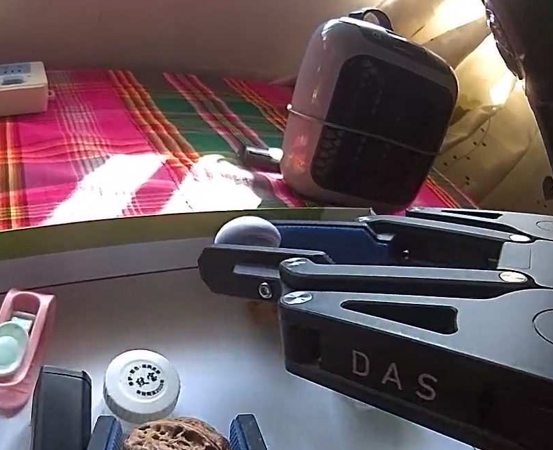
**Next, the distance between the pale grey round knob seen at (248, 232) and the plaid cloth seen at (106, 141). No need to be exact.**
Looks like 18 centimetres.

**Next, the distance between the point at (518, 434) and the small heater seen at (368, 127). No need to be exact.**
Looks like 24 centimetres.

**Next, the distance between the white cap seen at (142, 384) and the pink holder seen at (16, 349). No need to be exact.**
Looks like 5 centimetres.

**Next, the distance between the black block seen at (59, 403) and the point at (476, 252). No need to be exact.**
Looks like 14 centimetres.

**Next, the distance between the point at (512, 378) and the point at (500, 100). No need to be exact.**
Looks like 64 centimetres.

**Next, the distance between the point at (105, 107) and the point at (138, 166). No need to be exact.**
Looks like 11 centimetres.

